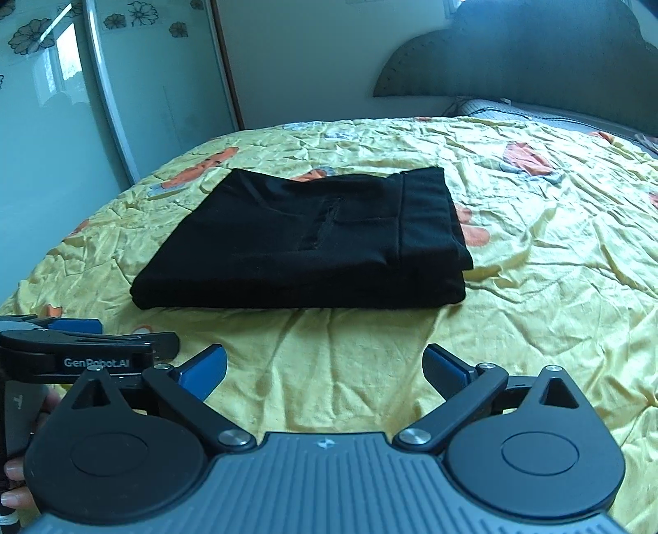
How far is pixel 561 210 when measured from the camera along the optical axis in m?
0.26

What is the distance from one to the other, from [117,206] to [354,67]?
122.3cm

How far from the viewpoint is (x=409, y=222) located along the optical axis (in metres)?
0.23

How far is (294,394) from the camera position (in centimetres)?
16.1

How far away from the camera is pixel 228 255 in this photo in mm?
230

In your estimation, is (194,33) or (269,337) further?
(194,33)

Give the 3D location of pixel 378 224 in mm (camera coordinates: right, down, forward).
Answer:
(41, -39, 233)

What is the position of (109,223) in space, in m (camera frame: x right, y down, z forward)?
(-0.353, -0.085, 0.408)

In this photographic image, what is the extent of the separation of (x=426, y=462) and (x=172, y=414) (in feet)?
0.20

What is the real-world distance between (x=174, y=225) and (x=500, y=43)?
4.740 feet

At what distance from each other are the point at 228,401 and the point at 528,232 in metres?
0.28

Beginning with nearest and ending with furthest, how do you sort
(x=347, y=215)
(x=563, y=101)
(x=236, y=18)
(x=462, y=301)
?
(x=462, y=301) < (x=347, y=215) < (x=563, y=101) < (x=236, y=18)

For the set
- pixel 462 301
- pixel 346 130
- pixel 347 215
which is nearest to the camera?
pixel 462 301

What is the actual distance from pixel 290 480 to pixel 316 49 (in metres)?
1.57

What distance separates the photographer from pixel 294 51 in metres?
1.20

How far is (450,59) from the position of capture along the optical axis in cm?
102.3

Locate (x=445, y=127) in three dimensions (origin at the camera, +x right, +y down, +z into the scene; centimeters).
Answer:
(25.2, -30.9, 55.9)

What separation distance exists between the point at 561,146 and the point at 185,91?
4.509 ft

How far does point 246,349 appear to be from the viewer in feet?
0.62

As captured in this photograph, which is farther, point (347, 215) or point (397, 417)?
point (347, 215)

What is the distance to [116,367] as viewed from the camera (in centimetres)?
12.6

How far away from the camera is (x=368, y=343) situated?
182 mm

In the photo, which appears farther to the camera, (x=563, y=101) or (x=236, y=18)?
(x=236, y=18)
